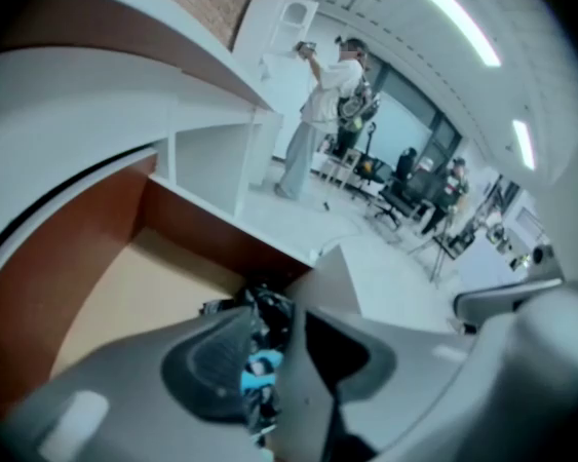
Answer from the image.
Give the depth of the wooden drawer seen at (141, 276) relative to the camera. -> About 148 mm from the camera.
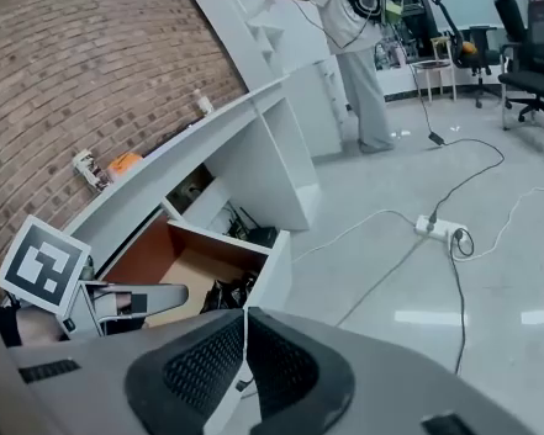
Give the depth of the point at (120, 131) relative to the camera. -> About 656 mm from the camera.
